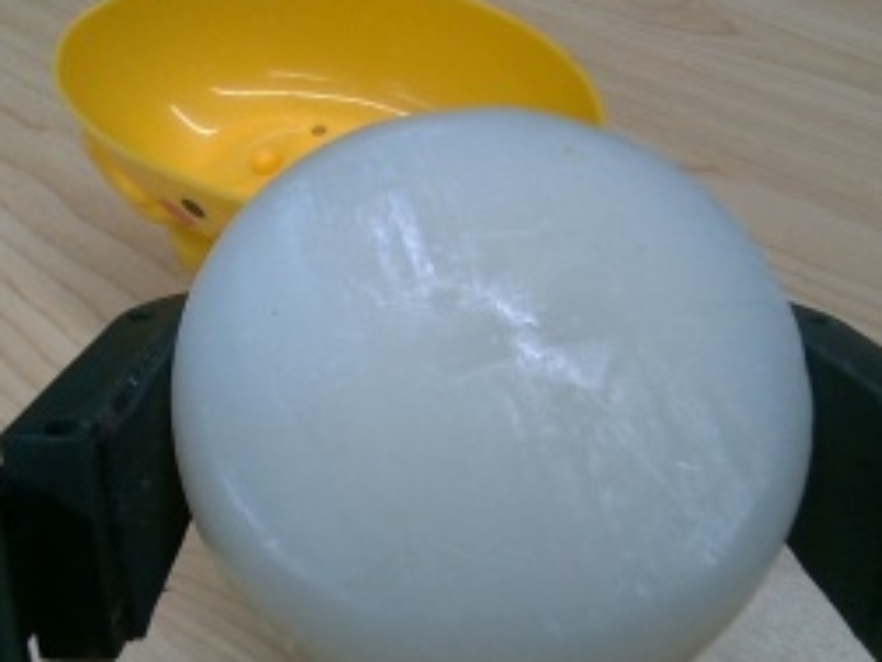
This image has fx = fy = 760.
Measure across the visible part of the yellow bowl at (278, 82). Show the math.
True span ~ 9.6 cm
Opposite edges: (92, 153), (495, 10)
Span in pixels = sqrt((495 - 92)**2 + (153 - 10)**2) = 428 px
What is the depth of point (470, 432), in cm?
6.1
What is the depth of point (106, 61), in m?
0.19
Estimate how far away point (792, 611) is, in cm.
15.3
